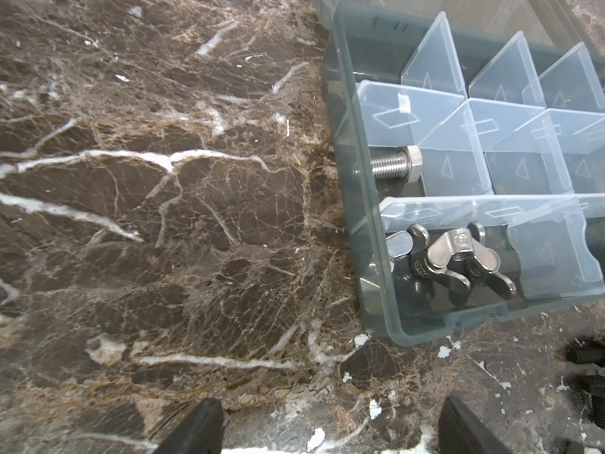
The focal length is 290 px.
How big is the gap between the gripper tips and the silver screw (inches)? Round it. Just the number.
6
